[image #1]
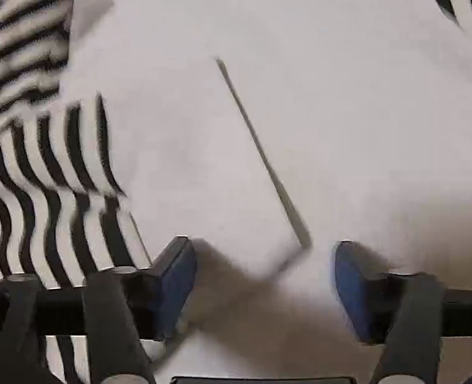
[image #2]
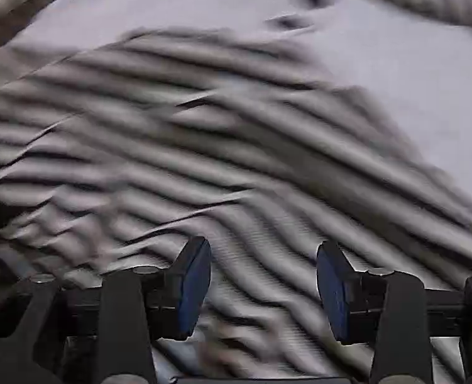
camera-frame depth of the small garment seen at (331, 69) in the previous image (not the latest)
18.2 centimetres
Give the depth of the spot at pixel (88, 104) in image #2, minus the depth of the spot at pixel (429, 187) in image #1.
10.4 centimetres
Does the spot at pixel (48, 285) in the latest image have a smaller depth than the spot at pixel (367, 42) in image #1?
yes
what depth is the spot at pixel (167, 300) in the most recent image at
9.6 centimetres
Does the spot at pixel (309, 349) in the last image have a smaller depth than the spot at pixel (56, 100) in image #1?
yes
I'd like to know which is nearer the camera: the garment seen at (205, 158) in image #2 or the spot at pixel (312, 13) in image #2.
the garment seen at (205, 158) in image #2
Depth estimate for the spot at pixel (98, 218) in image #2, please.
23.3 centimetres
